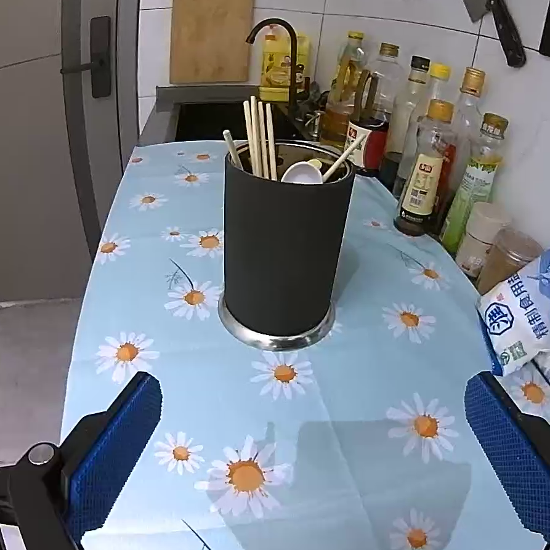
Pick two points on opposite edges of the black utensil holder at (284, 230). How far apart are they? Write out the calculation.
True size ≈ 9.6 cm
Opposite edges: (225, 242), (338, 259)
Size in pixels = √((338 − 225)² + (259 − 242)²) = 114 px
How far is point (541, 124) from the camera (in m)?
0.396
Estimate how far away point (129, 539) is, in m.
0.188
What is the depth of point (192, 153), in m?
0.714
